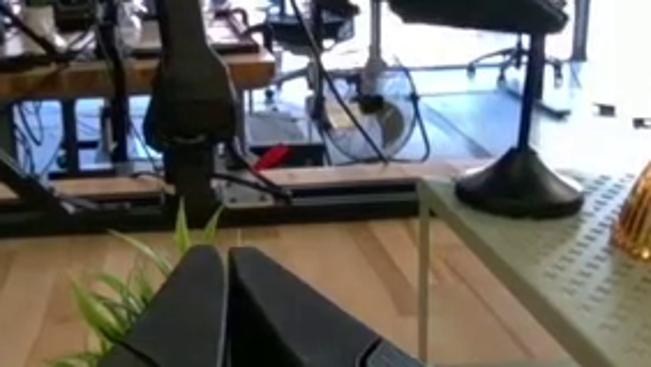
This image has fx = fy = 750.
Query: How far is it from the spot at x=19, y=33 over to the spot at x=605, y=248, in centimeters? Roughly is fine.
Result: 183 cm.
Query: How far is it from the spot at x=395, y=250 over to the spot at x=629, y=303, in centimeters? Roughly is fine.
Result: 40 cm.
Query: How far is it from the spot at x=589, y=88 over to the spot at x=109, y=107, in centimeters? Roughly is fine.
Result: 304 cm.
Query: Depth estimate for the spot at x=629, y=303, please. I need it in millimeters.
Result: 330 mm.
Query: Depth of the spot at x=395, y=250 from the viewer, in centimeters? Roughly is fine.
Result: 73 cm.
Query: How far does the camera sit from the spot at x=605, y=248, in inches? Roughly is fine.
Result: 15 in.
